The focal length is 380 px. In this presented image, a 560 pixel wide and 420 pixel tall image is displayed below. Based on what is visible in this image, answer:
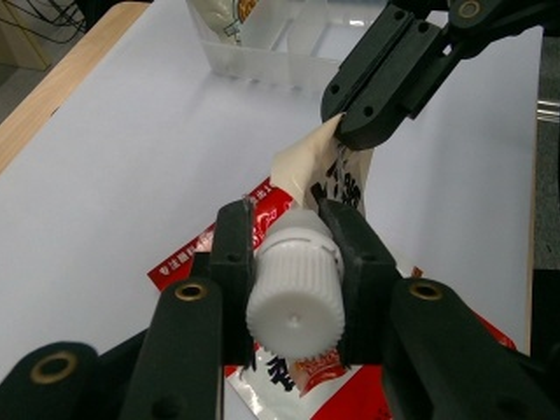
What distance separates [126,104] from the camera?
1.394ft

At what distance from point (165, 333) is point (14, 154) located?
47.5 cm

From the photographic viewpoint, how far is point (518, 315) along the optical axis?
27.6 cm

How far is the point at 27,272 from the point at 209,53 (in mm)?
288

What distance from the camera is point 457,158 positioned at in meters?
0.352

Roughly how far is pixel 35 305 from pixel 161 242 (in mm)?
117

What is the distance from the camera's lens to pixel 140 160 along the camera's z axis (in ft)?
1.241

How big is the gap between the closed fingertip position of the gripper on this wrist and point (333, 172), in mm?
32

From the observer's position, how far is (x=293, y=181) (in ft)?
0.368

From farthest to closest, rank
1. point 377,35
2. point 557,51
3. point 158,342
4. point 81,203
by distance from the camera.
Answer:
point 557,51
point 81,203
point 377,35
point 158,342

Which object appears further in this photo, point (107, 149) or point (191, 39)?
point (191, 39)

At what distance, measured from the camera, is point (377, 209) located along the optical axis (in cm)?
33.0

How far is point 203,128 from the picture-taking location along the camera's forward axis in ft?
1.299

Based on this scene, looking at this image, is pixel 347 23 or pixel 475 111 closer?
pixel 475 111

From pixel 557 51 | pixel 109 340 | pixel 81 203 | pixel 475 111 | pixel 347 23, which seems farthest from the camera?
pixel 557 51

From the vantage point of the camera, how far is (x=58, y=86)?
48.3 centimetres

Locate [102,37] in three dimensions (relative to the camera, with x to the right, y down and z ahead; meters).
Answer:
(-0.262, -0.255, 0.536)

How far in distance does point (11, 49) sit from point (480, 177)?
1.761 metres

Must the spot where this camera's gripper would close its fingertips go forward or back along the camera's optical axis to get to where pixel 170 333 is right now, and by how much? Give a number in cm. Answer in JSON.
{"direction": "back", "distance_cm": 5.4}

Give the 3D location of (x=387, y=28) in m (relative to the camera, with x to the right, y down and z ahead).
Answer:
(0.035, -0.059, 0.127)

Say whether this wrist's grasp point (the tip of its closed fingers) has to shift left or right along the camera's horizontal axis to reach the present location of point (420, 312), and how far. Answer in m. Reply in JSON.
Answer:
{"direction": "right", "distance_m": 0.024}

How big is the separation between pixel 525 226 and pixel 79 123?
1.464 ft

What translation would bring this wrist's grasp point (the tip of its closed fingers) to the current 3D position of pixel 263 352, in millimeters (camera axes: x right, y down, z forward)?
(-11, 94, 157)

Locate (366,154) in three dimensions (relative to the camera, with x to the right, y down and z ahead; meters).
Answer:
(0.033, -0.021, 0.150)

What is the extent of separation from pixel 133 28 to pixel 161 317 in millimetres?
549

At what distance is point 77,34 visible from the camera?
1.509 metres

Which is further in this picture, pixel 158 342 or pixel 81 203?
pixel 81 203
